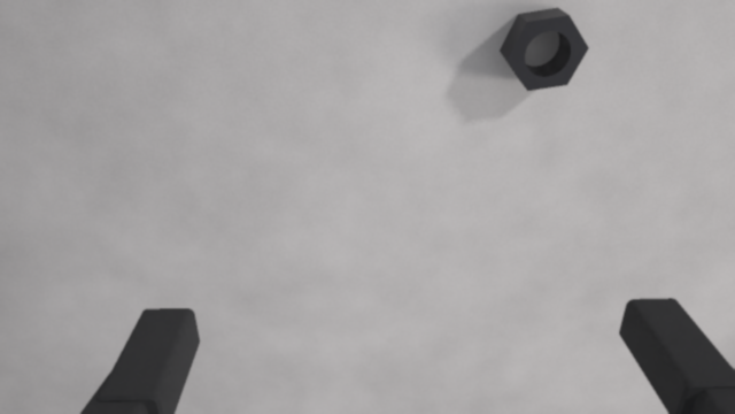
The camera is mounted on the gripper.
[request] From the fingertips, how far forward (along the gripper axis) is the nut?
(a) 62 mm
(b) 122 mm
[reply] (b) 122 mm
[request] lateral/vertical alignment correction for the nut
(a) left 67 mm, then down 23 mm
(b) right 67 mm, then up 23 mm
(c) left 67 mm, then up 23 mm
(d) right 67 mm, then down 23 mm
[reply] (b) right 67 mm, then up 23 mm
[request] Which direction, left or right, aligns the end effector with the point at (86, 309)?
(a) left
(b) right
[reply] (a) left
